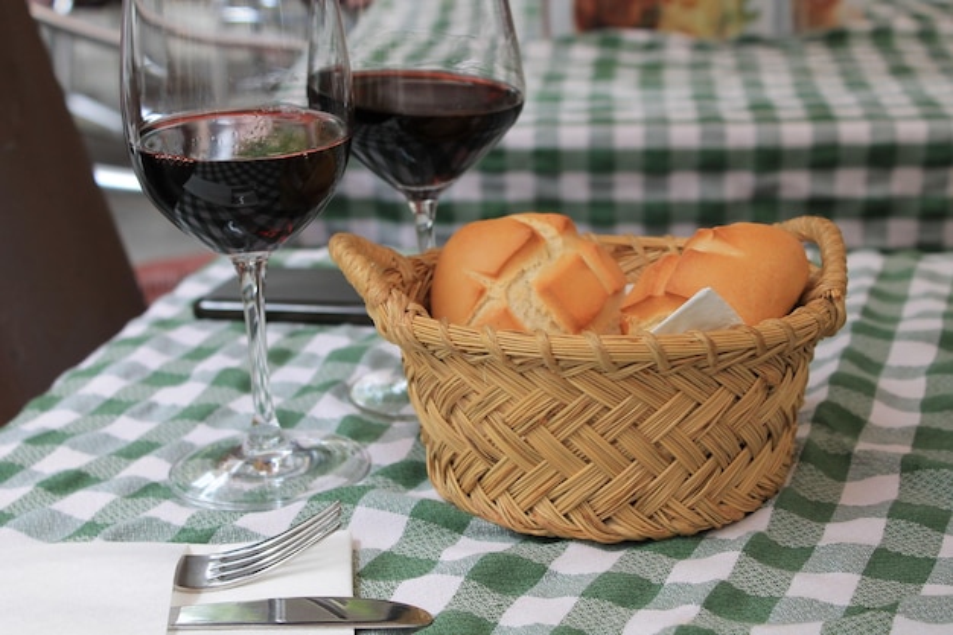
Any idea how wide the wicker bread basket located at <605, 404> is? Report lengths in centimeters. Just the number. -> 16.8
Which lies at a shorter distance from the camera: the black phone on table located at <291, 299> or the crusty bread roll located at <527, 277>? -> crusty bread roll
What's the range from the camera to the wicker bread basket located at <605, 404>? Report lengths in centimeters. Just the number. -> 74.9
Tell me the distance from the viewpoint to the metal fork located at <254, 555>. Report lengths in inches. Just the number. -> 29.6
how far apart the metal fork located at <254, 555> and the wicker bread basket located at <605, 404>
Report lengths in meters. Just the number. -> 0.163
